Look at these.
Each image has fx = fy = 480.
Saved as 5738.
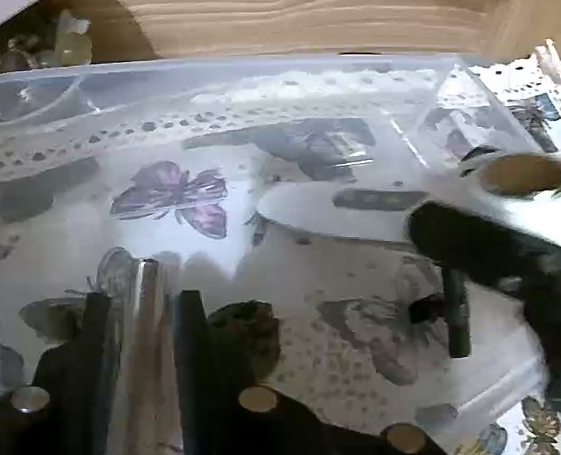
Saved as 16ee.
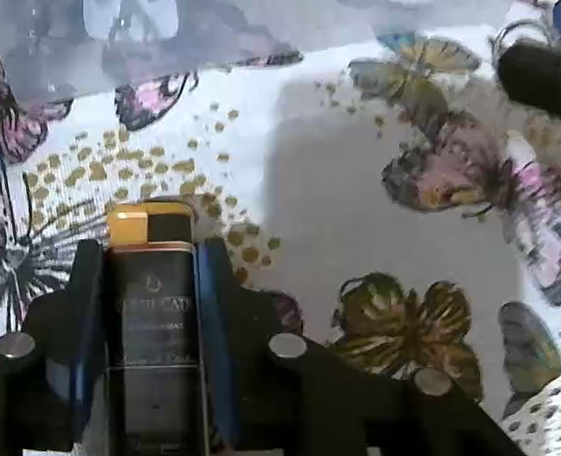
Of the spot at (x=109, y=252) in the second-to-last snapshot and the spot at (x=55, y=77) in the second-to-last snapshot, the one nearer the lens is the spot at (x=55, y=77) in the second-to-last snapshot.
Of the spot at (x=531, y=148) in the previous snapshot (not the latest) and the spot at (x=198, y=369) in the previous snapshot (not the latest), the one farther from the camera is the spot at (x=531, y=148) in the previous snapshot (not the latest).
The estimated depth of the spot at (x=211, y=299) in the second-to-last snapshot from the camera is 0.198 m.
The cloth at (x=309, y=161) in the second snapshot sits 0.160 m from the camera.
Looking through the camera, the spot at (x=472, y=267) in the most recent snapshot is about 0.154 m away.
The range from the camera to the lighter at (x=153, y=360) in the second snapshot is 0.103 m.
